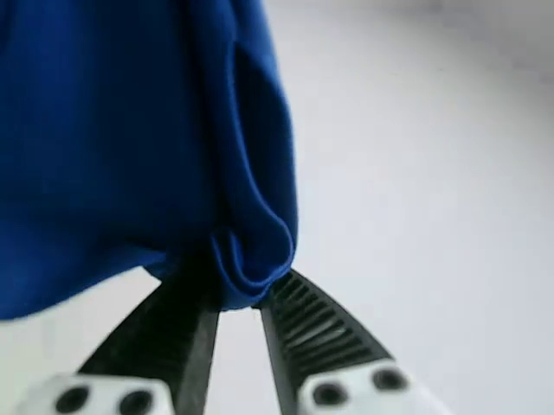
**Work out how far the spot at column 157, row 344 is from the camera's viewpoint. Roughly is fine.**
9 cm

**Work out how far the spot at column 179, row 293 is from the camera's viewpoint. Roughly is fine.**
11 cm

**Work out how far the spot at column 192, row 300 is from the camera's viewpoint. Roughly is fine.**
11 cm

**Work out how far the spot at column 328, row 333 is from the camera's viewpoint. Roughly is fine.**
10 cm

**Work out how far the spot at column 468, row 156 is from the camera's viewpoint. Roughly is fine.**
54 cm

